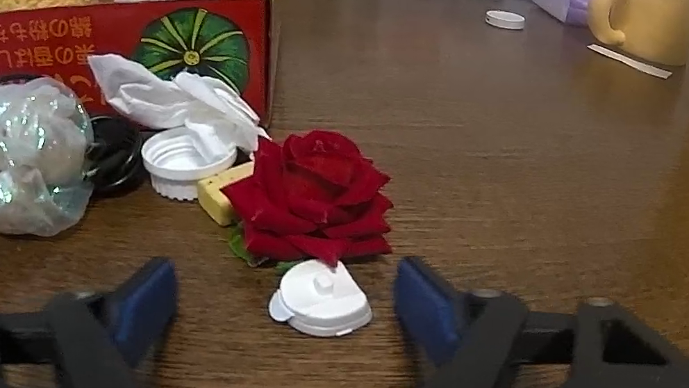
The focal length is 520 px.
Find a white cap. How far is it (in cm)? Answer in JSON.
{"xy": [322, 301], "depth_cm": 15.3}
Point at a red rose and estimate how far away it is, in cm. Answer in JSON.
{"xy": [311, 201], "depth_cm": 17.0}
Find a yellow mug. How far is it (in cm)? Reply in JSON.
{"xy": [639, 12], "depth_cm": 40.1}
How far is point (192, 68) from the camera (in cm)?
25.0
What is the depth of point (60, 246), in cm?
18.7
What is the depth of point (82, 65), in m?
0.249
